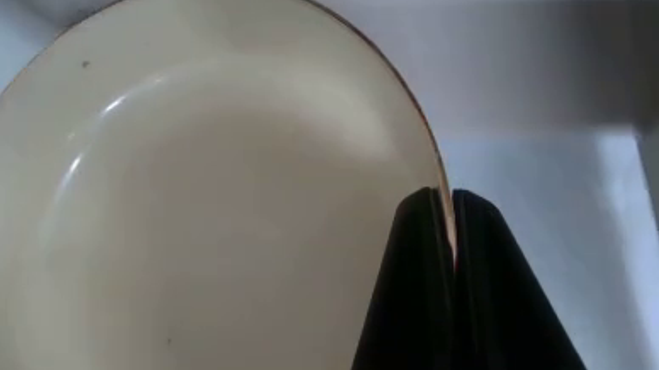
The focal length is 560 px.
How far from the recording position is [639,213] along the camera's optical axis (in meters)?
0.630

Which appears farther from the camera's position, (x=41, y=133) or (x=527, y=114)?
(x=527, y=114)

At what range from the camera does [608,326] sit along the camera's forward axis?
2.039ft

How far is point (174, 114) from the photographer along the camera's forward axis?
0.189 m

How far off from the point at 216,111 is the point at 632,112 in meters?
0.510

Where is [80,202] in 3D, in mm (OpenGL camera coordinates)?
(-79, -6, -191)

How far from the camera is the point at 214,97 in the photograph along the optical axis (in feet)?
0.607

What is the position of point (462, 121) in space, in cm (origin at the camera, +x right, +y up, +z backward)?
(14.0, 6.6, -57.7)

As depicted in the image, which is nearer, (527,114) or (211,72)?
(211,72)

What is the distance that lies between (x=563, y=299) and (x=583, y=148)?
0.186 meters

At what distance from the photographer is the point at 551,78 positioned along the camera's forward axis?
22.11 inches

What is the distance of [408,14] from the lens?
582 mm

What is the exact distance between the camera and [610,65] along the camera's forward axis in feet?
1.811

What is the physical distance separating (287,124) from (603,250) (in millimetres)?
581

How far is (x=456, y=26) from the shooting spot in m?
0.579

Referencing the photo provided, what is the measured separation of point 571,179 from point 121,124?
58.6 cm

